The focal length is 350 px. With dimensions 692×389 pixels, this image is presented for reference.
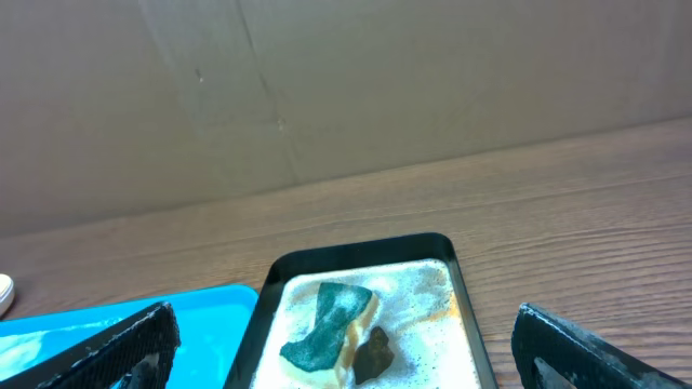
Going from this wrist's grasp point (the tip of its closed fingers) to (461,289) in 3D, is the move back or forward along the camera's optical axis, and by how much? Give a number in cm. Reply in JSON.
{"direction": "forward", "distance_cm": 22.3}

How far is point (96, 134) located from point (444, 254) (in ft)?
2.141

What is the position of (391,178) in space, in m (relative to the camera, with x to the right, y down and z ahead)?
(0.082, -0.024, 0.590)

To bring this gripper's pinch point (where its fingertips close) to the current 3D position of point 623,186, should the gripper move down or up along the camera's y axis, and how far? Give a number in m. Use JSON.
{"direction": "up", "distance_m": 0.043}

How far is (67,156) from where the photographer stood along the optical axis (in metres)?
0.676

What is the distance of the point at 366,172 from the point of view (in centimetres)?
63.6

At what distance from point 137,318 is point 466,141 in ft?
1.916

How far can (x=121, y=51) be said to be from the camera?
0.564 metres

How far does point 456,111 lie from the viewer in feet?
1.869

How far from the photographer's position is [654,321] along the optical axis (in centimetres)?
26.1

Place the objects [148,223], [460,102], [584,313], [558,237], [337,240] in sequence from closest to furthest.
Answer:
[584,313] → [558,237] → [337,240] → [460,102] → [148,223]

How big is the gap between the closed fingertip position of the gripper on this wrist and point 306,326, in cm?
23.7

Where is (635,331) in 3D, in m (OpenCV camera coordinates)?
(0.217, 0.102, 0.258)

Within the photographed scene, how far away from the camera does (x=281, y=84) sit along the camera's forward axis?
572 millimetres

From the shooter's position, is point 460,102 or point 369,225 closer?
point 369,225

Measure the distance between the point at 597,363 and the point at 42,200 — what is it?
3.148 feet

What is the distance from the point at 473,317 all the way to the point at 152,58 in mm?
594

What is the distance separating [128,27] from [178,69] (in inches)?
3.68

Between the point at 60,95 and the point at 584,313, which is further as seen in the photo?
the point at 60,95

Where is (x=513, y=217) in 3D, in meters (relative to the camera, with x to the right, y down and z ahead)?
(0.203, 0.029, 0.417)

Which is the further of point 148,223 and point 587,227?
point 148,223

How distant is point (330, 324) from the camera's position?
28.8cm

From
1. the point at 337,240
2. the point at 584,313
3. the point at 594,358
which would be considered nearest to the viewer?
the point at 594,358

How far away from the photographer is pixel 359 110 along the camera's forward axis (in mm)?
583

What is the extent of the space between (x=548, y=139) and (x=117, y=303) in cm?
68.8

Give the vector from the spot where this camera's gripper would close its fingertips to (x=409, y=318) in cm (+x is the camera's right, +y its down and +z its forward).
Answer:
(5.8, 7.4, 21.1)

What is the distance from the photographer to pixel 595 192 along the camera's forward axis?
0.423m
